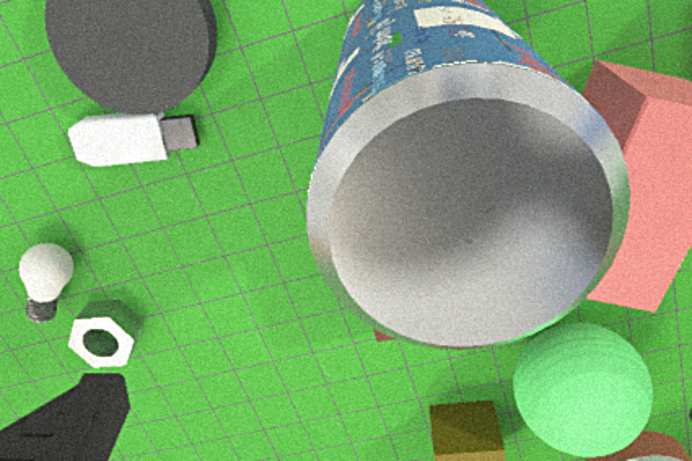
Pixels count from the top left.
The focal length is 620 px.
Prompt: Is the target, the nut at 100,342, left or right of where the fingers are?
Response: left

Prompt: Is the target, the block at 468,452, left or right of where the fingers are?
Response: right

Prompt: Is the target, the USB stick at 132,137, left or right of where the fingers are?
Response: left

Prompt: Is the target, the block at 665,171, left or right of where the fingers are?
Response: right

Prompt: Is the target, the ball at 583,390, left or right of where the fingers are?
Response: right

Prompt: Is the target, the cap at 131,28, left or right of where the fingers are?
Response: left

